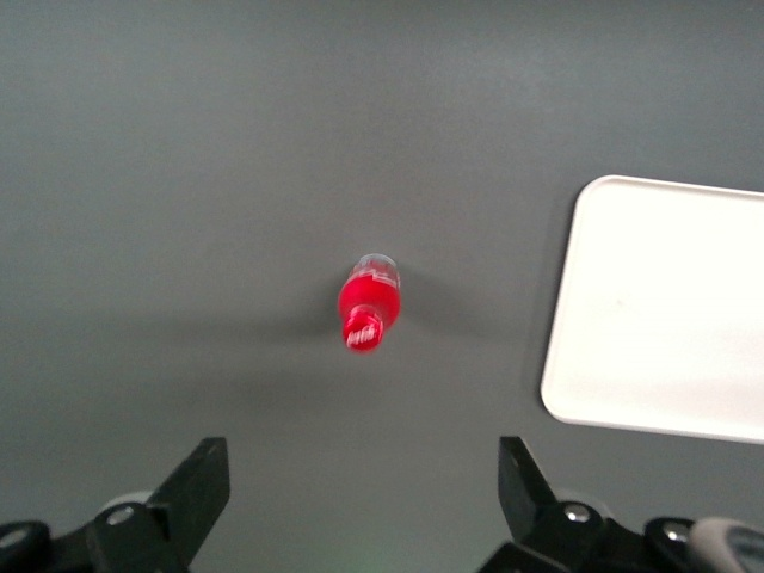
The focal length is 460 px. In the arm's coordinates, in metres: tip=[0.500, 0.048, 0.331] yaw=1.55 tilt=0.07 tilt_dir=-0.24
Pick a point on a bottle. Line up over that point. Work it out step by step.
Bottle: at (370, 295)
Where the gripper would land: (376, 328)
Gap right in the image ≈ -0.005 m
Gap up in the image ≈ 0.014 m
Image right, in the arm's axes = (cos(yaw), sin(yaw)) = (cos(1.55), sin(1.55)) = (0.021, 1.000)
Image up, in the arm's axes = (-sin(yaw), cos(yaw)) = (-1.000, 0.021)
Move = gap right · image right + gap up · image up = -0.005 · (0.021, 1.000) + 0.014 · (-1.000, 0.021) = (-0.014, -0.005) m
Goal = tip + move = (0.500, 0.048) + (-0.014, -0.005) = (0.486, 0.043) m
Length of the move = √((-0.014)² + (-0.005)²) = 0.015 m
Already lined up (within 0.02 m)? 0.015 < 0.02, so yes
